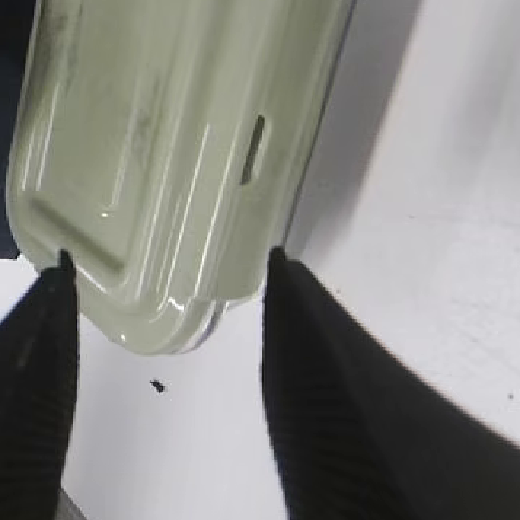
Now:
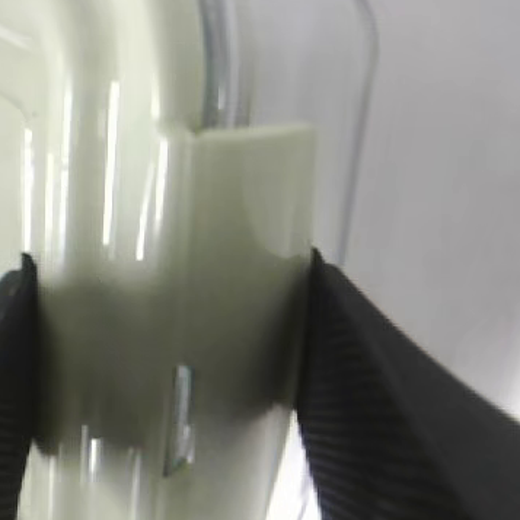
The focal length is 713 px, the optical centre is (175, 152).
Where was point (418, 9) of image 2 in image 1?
out of view
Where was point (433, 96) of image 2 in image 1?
out of view
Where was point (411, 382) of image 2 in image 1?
on the gripper
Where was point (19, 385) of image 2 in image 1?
on the gripper
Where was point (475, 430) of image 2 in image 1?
on the gripper
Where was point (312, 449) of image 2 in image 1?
on the gripper
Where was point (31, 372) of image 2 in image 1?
on the gripper
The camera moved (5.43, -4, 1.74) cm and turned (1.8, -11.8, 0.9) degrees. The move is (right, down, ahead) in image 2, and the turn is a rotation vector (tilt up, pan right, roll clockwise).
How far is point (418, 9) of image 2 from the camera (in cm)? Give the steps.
Same point in image 1: out of view, so can't triangulate
Depth ≈ 16.3 cm
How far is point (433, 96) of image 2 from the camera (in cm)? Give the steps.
Same point in image 1: out of view, so can't triangulate
Depth ≈ 16.0 cm
